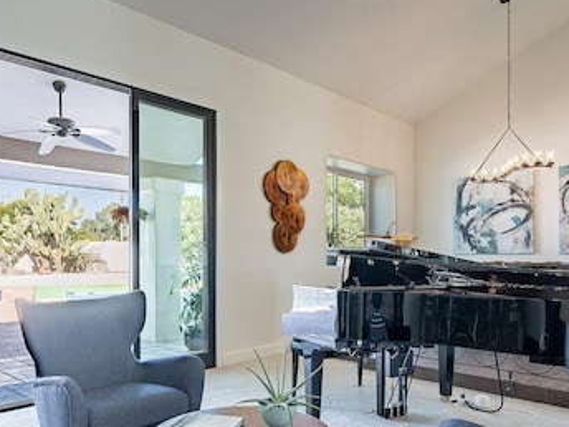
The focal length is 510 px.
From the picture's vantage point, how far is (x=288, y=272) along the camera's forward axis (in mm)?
5796

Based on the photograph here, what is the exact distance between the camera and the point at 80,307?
2.88 m

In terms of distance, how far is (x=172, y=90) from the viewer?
4.76 meters

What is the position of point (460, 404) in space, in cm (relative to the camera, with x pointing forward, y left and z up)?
(358, -130, -141)

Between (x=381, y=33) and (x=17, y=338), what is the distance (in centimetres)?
552

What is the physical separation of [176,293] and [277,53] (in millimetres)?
2715

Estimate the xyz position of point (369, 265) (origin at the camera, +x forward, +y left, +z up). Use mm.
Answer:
(3066, -523, -325)

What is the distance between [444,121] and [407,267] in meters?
5.21

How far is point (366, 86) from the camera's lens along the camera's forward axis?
6625 mm

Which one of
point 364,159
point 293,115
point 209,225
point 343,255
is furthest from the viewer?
point 364,159

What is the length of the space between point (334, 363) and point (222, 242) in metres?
1.66

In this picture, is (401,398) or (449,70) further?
(449,70)

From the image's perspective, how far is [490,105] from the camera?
7.35m

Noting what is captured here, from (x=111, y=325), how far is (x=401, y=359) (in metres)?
2.02

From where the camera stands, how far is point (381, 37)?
18.9 ft

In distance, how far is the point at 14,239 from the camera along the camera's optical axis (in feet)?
23.8

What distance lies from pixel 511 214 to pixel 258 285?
380 centimetres

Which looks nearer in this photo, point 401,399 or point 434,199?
point 401,399

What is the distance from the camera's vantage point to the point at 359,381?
412 cm

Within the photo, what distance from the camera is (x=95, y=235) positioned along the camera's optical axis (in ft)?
26.3

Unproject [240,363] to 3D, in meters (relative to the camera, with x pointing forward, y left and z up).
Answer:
(5.00, 0.44, -1.52)

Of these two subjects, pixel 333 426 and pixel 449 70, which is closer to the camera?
pixel 333 426

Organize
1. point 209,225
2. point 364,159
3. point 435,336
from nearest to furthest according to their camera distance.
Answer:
1. point 435,336
2. point 209,225
3. point 364,159
